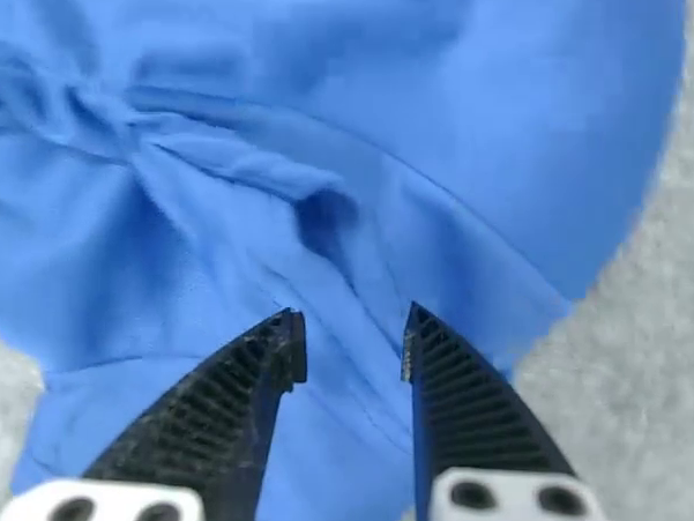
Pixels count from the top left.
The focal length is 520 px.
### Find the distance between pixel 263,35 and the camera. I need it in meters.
Pixel 263,35 sits about 0.143 m away.

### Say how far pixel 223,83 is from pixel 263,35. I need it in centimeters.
Approximately 1.7 cm.

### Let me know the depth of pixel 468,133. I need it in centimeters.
It's 15.3 cm away.

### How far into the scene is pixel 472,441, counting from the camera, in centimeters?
About 8.9 cm.

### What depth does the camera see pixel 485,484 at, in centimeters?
Somewhere near 7.8 cm.

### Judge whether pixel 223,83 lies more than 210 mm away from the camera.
no

